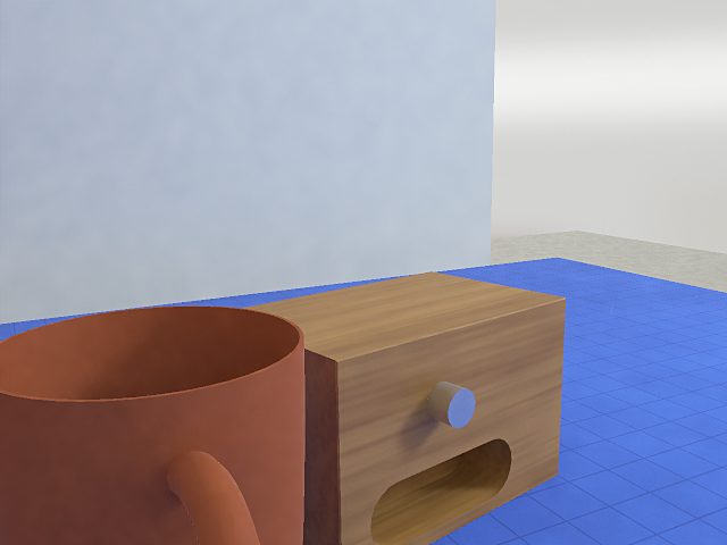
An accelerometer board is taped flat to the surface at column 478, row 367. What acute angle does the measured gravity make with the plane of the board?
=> about 0 deg
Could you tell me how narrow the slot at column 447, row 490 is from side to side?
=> about 2.3 centimeters
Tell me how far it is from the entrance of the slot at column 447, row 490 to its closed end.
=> about 2.3 centimeters
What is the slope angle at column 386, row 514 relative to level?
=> about 0 deg
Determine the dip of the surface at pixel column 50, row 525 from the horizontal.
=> about 88 deg
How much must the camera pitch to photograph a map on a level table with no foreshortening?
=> about 79 deg
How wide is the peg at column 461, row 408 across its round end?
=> about 1.3 centimeters
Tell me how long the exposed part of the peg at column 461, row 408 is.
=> about 1.0 centimeters
